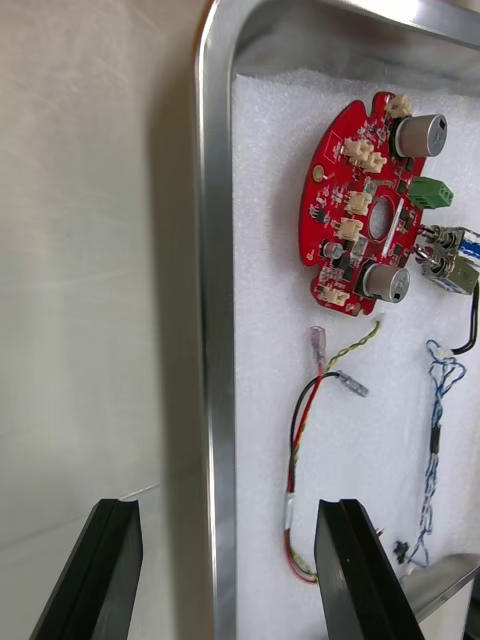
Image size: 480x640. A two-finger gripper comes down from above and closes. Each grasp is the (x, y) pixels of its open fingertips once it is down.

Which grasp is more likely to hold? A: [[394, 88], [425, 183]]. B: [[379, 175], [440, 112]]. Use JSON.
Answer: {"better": "B", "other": "blocked"}

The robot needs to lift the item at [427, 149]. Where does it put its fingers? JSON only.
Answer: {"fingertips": [[396, 194], [424, 80]]}

